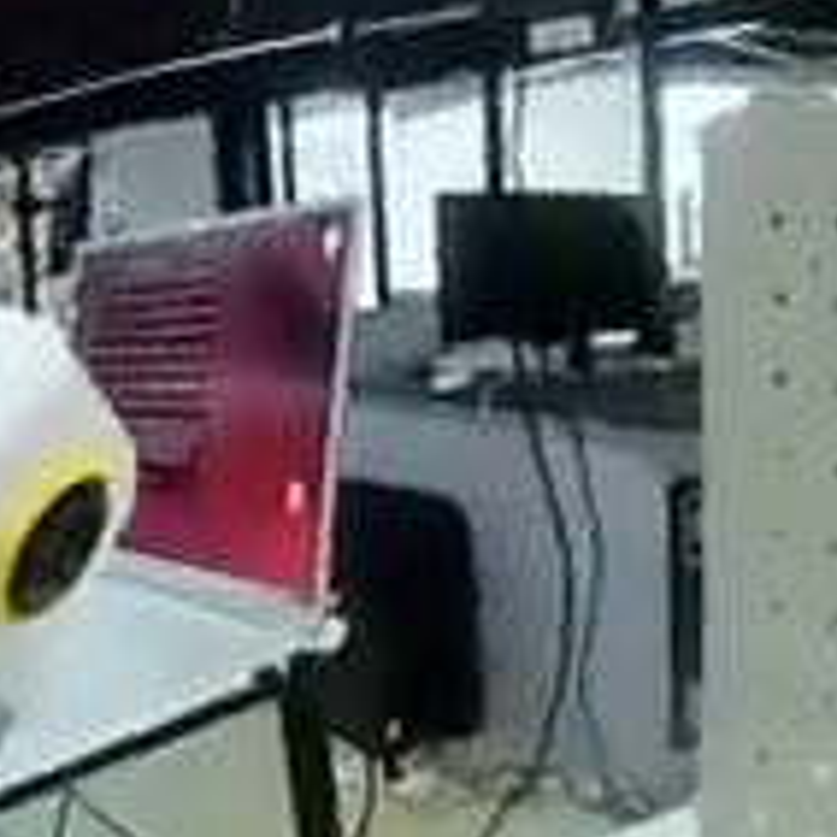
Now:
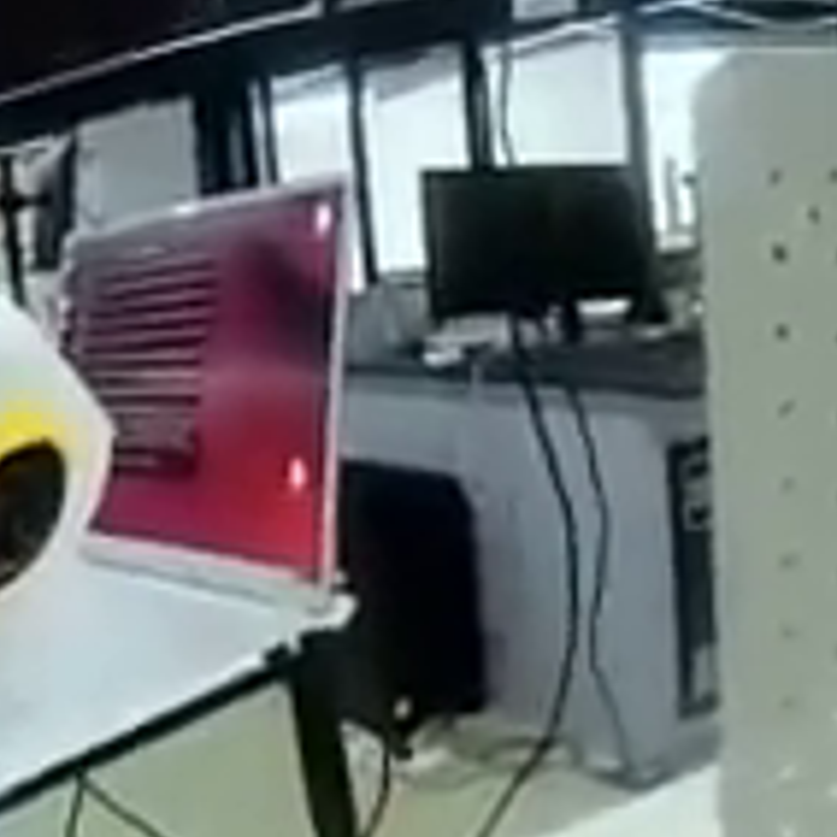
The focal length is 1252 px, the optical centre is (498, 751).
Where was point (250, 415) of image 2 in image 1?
[252, 433]
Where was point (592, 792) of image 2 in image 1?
[578, 822]
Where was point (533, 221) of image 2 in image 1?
[544, 249]
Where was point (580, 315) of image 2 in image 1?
[589, 344]
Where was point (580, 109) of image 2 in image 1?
[598, 137]
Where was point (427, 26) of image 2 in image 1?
[445, 52]
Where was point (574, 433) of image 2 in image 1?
[572, 463]
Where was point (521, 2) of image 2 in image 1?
[539, 34]
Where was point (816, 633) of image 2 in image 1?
[800, 680]
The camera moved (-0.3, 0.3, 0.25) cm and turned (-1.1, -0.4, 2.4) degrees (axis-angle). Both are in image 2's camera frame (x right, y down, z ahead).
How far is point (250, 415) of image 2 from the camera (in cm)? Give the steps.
Same point in image 1: (252, 433)
Lens distortion: too large to triangulate
Depth by eye: about 71.3 cm
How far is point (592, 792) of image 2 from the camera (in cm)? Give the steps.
Same point in image 1: (578, 822)
Lens distortion: small
Corrected for the turn = (578, 822) rotated by (1.1, 0.4, -2.4) degrees = (589, 794)
Shift in x = 589 - 592 = -3 px, too small to triangulate
Depth by eye: about 246.5 cm
